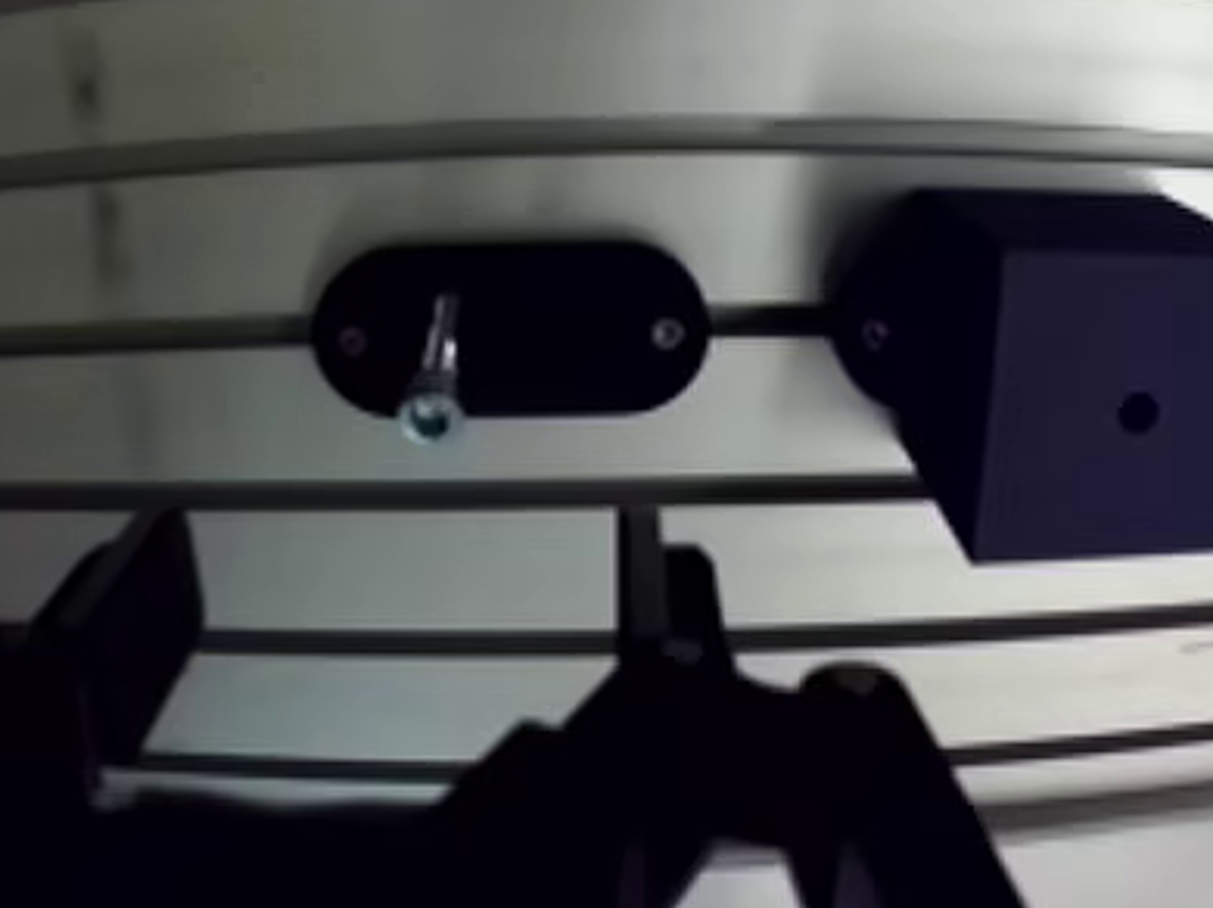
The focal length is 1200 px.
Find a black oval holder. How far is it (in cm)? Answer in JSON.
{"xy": [586, 324], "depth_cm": 30.4}
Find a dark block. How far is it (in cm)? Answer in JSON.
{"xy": [1055, 324], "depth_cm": 24.5}
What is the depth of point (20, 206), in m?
0.303
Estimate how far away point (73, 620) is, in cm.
13.3
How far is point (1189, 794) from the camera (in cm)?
38.1
